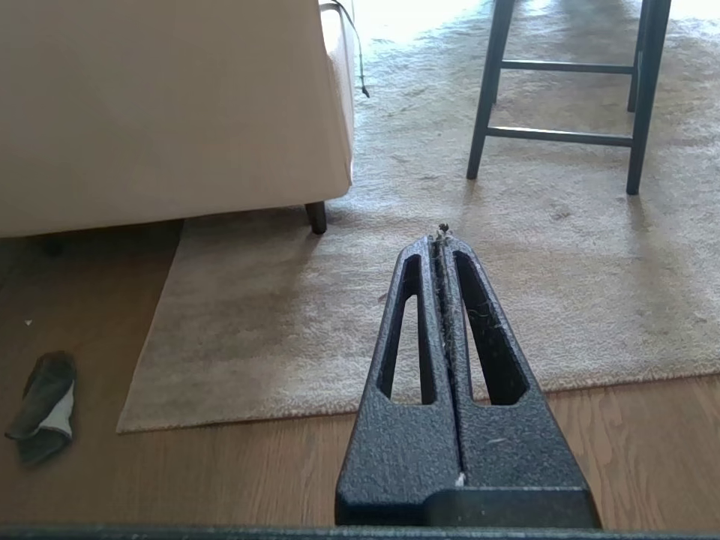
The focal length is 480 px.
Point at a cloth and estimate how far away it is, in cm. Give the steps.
Position in the image: (45, 405)
Edges: (25, 465), (72, 357)
Size in pixels = sqrt((72 - 25)^2 + (465 - 357)^2) = 118 px
True size ≈ 20.8 cm
Depth = focal length * true size / size in pixels = 480 * 20.8 / 118 = 84.6 cm
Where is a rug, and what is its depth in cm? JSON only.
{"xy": [589, 300], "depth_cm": 92.1}
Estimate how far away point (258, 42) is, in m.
0.73
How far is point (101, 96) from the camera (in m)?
0.78
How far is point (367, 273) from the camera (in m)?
1.02
